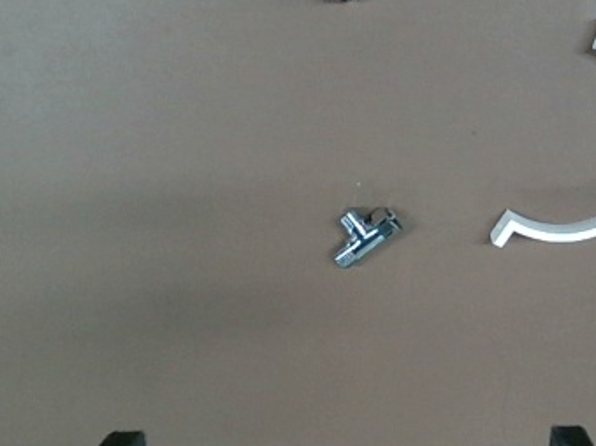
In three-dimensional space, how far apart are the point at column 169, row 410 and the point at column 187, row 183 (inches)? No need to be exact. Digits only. 8
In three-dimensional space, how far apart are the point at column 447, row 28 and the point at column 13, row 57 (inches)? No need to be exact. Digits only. 14
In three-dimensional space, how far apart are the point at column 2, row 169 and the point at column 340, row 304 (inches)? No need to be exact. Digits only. 12
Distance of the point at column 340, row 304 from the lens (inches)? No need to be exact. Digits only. 23
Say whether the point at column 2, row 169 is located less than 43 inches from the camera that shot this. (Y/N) Y
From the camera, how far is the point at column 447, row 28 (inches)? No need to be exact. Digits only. 20
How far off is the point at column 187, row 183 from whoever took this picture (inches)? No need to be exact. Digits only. 23
